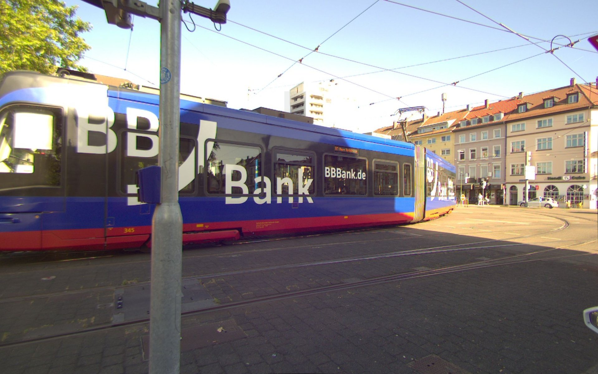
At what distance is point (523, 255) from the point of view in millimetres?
6729

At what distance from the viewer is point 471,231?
1063cm

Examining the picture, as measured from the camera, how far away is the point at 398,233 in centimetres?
968

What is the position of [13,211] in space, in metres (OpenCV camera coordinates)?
(-4.81, 0.36, 5.14)

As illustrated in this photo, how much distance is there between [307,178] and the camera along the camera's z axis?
8.83 m

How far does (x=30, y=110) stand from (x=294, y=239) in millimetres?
6048

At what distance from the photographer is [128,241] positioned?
6.01 metres

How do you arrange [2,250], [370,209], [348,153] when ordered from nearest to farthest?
1. [2,250]
2. [348,153]
3. [370,209]

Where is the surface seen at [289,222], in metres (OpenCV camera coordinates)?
(-0.33, 0.87, 8.44)

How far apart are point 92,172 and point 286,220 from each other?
178 inches

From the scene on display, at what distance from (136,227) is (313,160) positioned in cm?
737

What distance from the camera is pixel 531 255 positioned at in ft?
22.0

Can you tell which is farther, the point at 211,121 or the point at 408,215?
the point at 408,215

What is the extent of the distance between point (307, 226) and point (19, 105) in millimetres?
6665

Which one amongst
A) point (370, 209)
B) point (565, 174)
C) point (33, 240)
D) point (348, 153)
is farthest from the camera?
point (565, 174)

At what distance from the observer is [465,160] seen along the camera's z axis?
200 ft

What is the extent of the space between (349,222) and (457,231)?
12.8 feet

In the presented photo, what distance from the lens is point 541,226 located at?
42.3 ft

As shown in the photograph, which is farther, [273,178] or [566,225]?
[566,225]

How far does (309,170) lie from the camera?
8.87 m

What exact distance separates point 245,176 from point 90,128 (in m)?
3.34

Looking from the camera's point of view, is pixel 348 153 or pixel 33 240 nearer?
pixel 33 240

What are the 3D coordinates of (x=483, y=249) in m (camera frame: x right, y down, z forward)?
(4.40, 1.39, 7.41)
